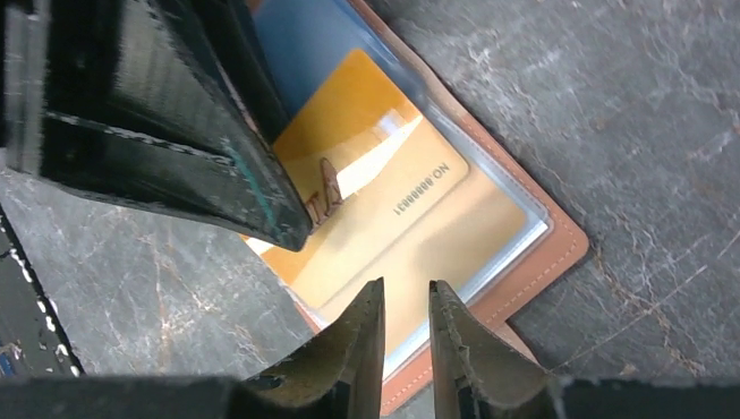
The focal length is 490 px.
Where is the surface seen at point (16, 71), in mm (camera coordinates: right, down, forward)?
(-89, -35, 134)

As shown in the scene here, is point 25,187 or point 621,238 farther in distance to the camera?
point 25,187

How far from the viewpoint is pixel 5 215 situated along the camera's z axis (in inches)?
12.23

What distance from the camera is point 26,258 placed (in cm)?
30.5

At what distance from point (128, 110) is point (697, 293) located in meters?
0.17

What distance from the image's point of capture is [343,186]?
0.18 m

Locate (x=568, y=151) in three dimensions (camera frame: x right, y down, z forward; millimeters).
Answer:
(63, -18, 150)

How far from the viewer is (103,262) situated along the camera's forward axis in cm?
26.9

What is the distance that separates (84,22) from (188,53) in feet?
0.09

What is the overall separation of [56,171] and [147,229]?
0.343 ft

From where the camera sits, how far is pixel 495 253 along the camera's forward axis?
0.517 feet

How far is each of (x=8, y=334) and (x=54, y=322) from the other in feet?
0.17

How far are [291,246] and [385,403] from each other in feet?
0.24

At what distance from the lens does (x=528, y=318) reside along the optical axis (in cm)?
16.0

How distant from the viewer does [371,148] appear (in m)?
0.17

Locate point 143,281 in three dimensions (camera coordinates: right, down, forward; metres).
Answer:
(-0.113, 0.037, 0.255)

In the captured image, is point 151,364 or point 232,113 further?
point 151,364

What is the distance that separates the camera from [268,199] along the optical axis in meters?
0.16

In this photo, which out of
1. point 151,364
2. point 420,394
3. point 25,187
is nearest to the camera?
point 420,394

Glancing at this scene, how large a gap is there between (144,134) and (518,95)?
0.11m

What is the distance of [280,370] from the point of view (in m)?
0.08

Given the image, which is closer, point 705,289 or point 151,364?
point 705,289

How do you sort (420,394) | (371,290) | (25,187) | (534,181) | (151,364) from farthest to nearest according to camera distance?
(25,187), (151,364), (420,394), (534,181), (371,290)
